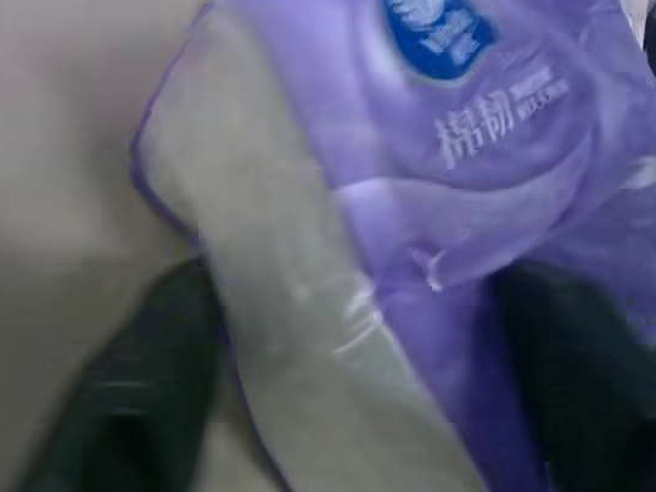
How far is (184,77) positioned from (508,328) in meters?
0.07

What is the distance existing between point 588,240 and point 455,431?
6.2 centimetres

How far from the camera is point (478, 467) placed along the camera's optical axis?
2.92 inches

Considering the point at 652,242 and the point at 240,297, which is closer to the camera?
the point at 240,297

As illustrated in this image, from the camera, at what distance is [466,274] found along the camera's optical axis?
3.16 inches

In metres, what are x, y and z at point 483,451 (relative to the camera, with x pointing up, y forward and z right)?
(-0.032, 0.074, 0.024)

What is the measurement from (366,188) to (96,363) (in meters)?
0.05

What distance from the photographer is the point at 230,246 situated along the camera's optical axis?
7.8 centimetres

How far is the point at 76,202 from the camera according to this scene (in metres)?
0.09

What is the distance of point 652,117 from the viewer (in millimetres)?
113

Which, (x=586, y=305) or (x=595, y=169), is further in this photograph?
(x=595, y=169)

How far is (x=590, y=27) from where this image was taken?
0.379ft

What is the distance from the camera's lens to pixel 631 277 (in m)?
0.11

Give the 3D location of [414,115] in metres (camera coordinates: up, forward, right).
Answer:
(0.022, 0.082, 0.015)

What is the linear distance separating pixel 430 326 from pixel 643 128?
77mm

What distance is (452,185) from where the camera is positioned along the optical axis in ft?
0.27

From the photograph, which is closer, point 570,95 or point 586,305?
point 586,305

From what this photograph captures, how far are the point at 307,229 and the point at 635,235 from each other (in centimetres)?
8.7

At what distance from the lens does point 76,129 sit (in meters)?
0.09

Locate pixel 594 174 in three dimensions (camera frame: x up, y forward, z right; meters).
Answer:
(0.015, 0.101, 0.056)

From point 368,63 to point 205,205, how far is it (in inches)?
1.42
